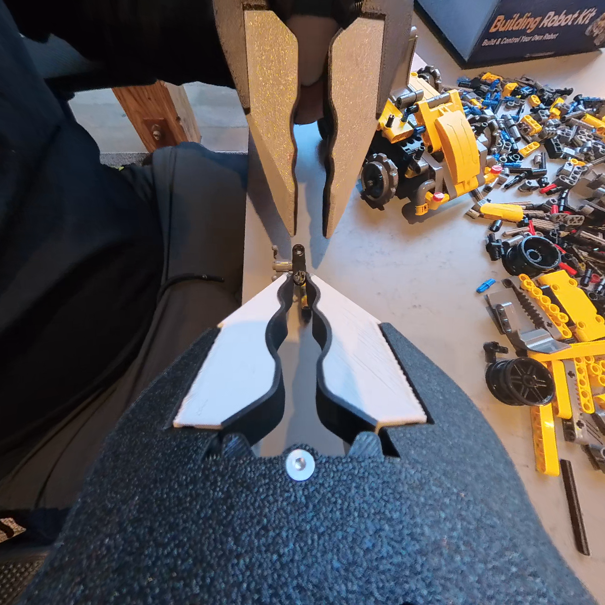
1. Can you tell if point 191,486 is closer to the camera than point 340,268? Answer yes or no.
Yes
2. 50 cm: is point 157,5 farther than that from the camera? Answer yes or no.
No
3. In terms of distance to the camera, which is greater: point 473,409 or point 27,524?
The farther one is point 27,524.
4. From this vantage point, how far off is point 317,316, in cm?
It's about 10.4 cm away.
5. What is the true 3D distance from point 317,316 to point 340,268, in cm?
Just about 11.3 cm.
